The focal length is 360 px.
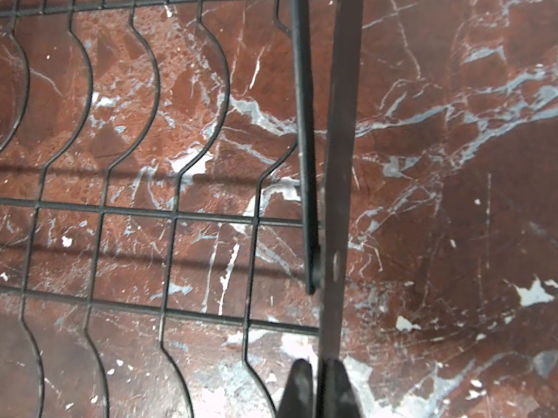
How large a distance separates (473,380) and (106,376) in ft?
0.54

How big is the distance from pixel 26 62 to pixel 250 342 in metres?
0.20

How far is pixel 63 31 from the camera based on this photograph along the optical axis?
0.701ft

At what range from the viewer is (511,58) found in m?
0.14

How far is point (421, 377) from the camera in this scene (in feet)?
0.48

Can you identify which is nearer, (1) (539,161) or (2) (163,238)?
(1) (539,161)

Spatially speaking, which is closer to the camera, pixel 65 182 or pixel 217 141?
pixel 217 141

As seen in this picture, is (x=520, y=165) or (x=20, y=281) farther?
(x=20, y=281)

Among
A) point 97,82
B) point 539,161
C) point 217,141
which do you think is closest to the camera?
point 539,161

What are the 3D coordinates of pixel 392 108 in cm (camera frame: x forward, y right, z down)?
(15.4, 5.1, -4.2)

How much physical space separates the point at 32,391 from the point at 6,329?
0.03 meters

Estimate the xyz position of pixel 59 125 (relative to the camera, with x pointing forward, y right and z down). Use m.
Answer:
(0.210, -0.120, -0.044)

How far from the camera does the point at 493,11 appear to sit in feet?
0.47

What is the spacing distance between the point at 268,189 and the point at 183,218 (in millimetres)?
45

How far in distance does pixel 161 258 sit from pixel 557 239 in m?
0.17

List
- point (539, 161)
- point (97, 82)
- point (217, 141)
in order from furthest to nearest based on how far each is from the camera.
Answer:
point (97, 82), point (217, 141), point (539, 161)

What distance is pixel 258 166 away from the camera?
172 millimetres

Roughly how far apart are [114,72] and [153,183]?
0.06 m

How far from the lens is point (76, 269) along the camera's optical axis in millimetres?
201

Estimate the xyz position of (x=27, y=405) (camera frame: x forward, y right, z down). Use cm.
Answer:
(20.5, -12.4, 8.9)

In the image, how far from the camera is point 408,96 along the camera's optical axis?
152 mm

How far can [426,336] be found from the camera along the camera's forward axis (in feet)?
0.48

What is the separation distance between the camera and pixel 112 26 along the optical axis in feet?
0.67
